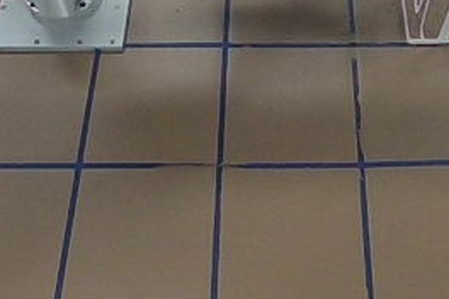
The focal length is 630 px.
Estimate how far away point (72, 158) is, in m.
1.069
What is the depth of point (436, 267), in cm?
97.6
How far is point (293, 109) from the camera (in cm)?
111.5
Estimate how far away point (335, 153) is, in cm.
106.9
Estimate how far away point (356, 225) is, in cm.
100.9
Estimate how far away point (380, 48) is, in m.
1.174
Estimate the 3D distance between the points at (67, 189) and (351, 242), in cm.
47.5
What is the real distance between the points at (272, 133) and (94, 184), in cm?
31.1
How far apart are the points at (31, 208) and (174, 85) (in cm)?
31.3
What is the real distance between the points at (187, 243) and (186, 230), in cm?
2.1
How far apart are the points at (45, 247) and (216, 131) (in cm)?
32.9
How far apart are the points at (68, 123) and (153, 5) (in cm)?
28.1
